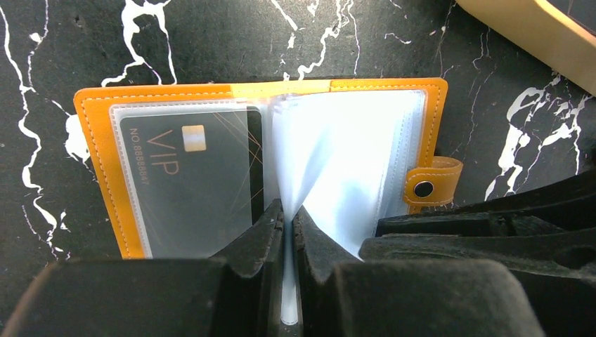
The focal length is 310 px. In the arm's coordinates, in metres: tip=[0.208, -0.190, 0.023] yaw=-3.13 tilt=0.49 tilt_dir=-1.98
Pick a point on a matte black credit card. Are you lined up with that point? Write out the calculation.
Matte black credit card: pixel (193, 151)
Going straight down, the gripper lands at: (284, 199)
Gap right in the picture ≈ -0.041 m
Gap up in the picture ≈ 0.032 m
Picture right, in the arm's axes = (cos(yaw), sin(yaw)) = (cos(-3.13), sin(-3.13)) = (-1.000, -0.012)
Picture up, in the arm's axes = (-sin(yaw), cos(yaw)) = (0.012, -1.000)
Move = gap right × picture right + gap up × picture up = -0.041 × (-1.000, -0.012) + 0.032 × (0.012, -1.000) = (0.041, -0.032) m
New position = tip + move = (0.208, -0.190) + (0.041, -0.032) = (0.249, -0.222) m
Length of the move = √(0.041² + (-0.032)²) = 0.052 m
Lined up (within 0.02 m)? 0.052 ≥ 0.02, so no
